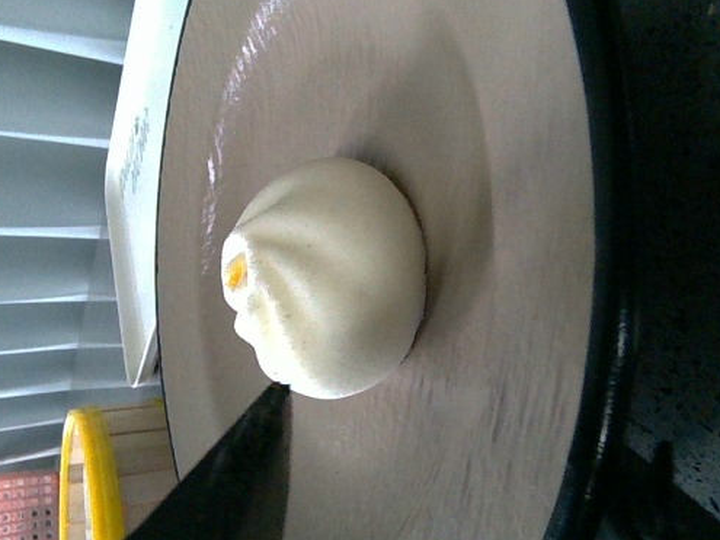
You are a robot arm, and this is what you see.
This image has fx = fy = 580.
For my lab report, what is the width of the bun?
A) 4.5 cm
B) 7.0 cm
A)

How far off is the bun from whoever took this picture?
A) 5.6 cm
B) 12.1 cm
B)

